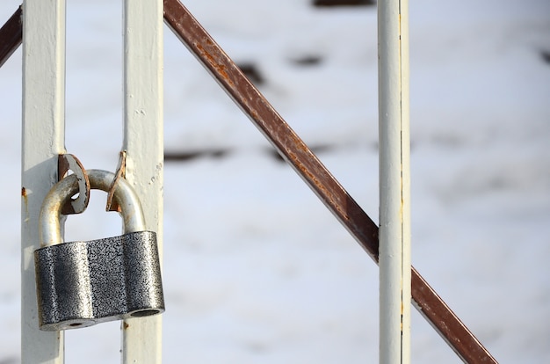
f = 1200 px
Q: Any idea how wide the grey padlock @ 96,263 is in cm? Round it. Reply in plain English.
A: 8 cm, roughly.
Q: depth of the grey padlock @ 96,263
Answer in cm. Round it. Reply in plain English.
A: Looks like 74 cm.
